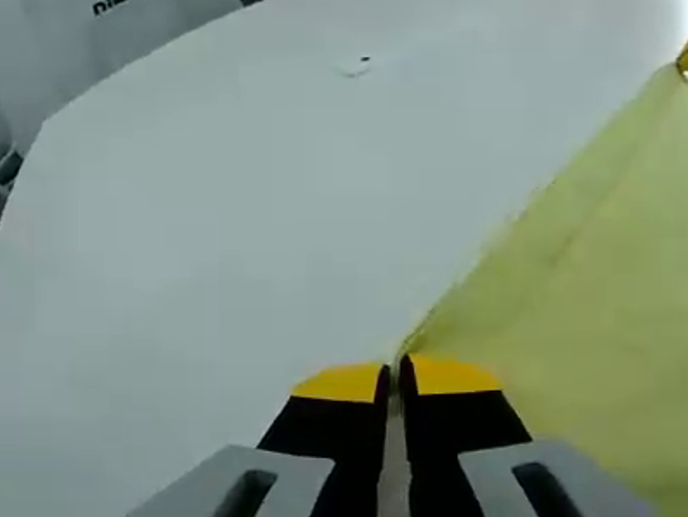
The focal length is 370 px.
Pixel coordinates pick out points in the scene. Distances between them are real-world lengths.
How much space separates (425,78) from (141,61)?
662mm

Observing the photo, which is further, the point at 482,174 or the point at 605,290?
the point at 482,174

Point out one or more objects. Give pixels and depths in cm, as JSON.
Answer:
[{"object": "pale yellow garment", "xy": [669, 301], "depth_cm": 10.5}, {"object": "white table", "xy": [253, 231], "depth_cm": 19.7}]

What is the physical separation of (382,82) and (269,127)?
0.10 m

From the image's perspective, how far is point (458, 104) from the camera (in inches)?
9.07

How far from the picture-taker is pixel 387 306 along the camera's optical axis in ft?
0.49

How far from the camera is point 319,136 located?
242mm

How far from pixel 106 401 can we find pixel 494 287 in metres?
0.19

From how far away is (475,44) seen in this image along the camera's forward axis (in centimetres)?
29.3

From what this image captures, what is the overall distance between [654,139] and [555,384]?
0.579 ft

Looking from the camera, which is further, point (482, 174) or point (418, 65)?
point (418, 65)

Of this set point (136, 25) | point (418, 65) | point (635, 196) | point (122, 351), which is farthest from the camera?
point (136, 25)

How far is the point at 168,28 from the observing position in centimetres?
74.0

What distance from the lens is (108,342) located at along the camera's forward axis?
0.560 ft

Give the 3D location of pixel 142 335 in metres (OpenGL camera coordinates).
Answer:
(-0.105, -0.044, -0.169)

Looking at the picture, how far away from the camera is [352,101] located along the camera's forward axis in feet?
0.87

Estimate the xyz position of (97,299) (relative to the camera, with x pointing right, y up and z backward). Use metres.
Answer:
(-0.154, -0.032, -0.193)

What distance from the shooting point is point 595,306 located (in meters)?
0.12
